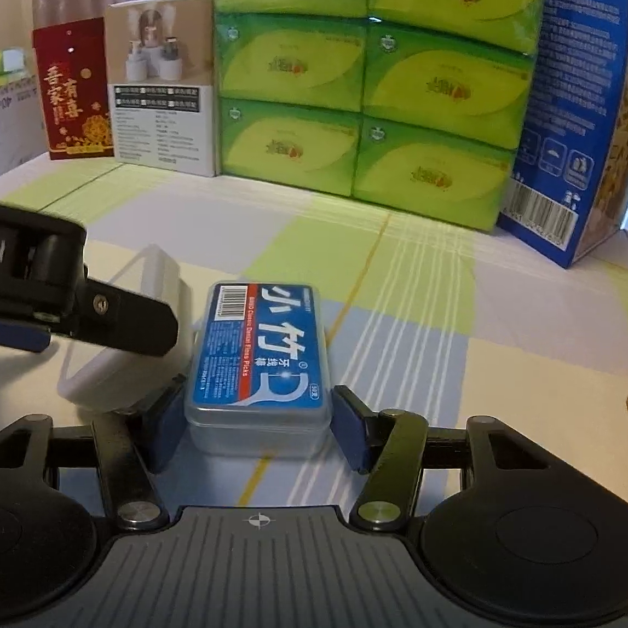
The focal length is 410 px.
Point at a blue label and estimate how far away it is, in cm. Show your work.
Position in the image: (260, 352)
Opposite edges: (203, 343), (319, 346)
Span in pixels = √((319 - 203)² + (346 - 343)²) = 116 px
Real span ≈ 4.7 cm
Depth = focal length × real span / span in pixels = 410 × 4.7 / 116 = 16.6 cm
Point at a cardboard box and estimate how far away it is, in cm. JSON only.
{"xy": [160, 41], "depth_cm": 32.1}
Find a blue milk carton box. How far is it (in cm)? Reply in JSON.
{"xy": [556, 160], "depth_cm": 25.3}
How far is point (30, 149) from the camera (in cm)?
100.3
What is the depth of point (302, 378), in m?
0.151
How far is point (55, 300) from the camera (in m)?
0.085
